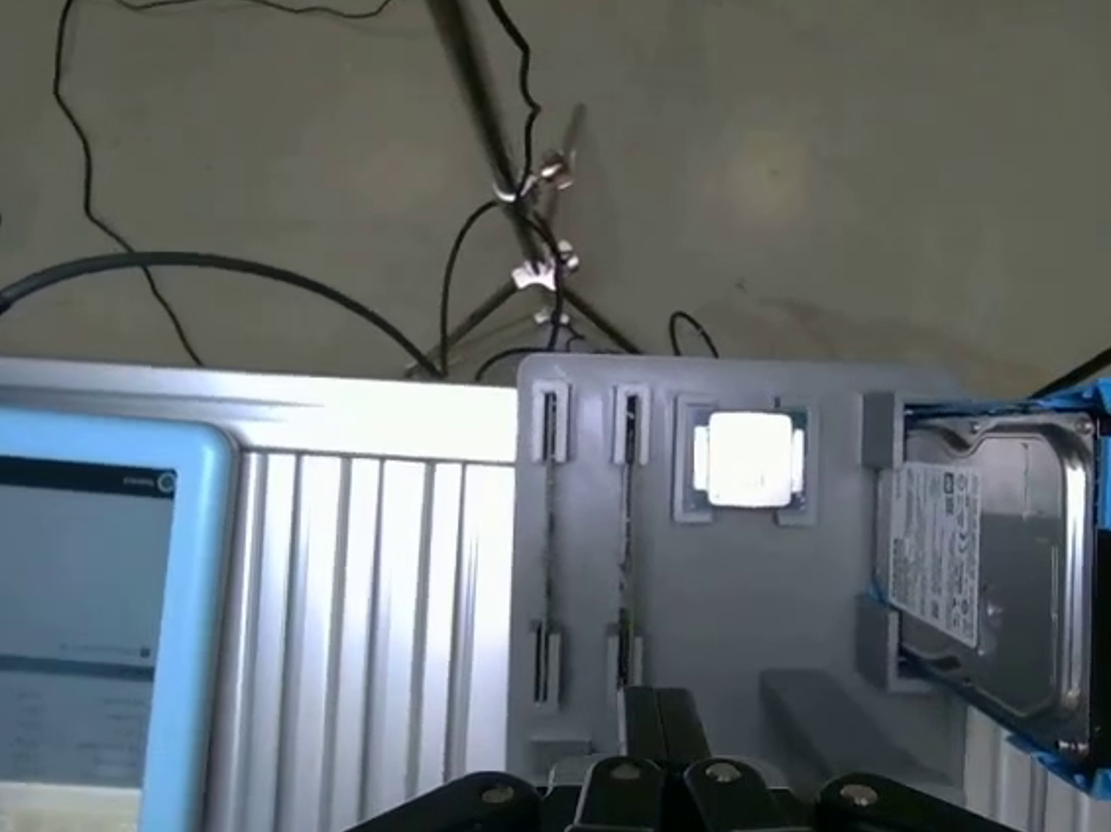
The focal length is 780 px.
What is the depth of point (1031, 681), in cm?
23.1
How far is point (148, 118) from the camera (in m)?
1.22
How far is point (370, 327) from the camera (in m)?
1.21
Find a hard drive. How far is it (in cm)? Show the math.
Pixel: (1013, 567)
Edge pixels: (1011, 729), (1031, 404)
Size in pixels = √((1031 − 1011)² + (729 − 404)²) = 326 px
Real size ≈ 10.3 cm
Depth = focal length × real size / size in pixels = 780 × 10.3 / 326 = 24.6 cm
